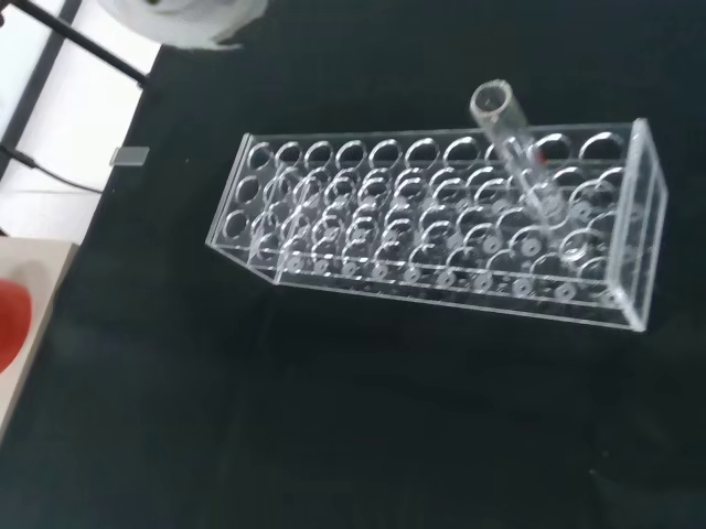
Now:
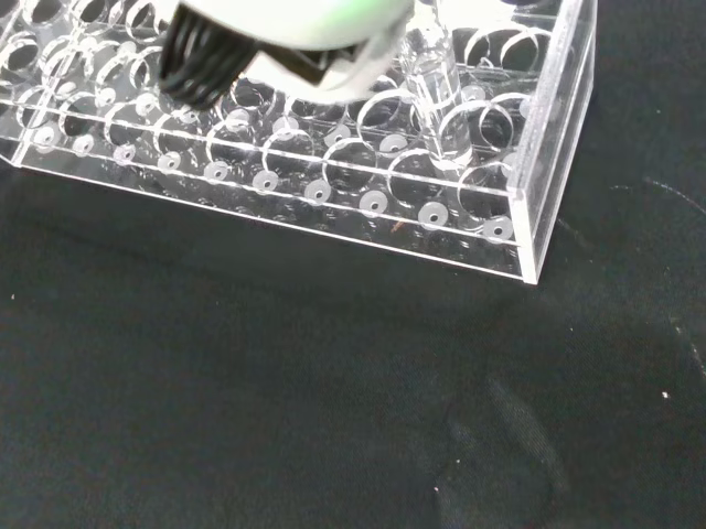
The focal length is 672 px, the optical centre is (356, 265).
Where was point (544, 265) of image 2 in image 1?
[648, 317]
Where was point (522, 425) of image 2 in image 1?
[645, 425]
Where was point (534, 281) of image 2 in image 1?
[641, 329]
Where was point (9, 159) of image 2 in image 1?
[272, 280]
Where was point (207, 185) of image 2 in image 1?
[408, 285]
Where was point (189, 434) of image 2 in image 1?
[421, 449]
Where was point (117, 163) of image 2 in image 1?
[345, 278]
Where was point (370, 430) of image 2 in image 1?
[542, 437]
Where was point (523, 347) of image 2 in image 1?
[640, 374]
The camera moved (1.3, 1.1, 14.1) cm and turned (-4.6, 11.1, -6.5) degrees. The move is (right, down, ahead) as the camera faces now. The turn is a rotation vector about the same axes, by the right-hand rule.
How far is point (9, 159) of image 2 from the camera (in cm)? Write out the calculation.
In image 1: (272, 280)
Lens distortion: small
Corrected for the turn = (272, 280) rotated by (4.6, -11.1, 6.5) degrees = (137, 208)
Parallax in x = 137 − 9 = 128 px
Pixels from centre = 137 − 356 = -219 px
Depth = (focal length × move right − pixels from centre × move ahead) / parallax = (672 × 1.3 − (-219) × 14.1) / 128 = (873.6 − (-3087.9)) / 128 = 3961.5 / 128 = 30.9 cm
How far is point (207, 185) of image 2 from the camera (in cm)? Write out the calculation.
In image 1: (408, 285)
Lens distortion: small
Corrected for the turn = (408, 285) rotated by (4.6, -11.1, 6.5) degrees = (278, 229)
Parallax in x = 278 − 207 = 71 px
Pixels from centre = 278 − 356 = -78 px
Depth = (focal length × move right − pixels from centre × move ahead) / parallax = (672 × 1.3 − (-78) × 14.1) / 71 = (873.6 − (-1099.8)) / 71 = 1973.4 / 71 = 27.8 cm
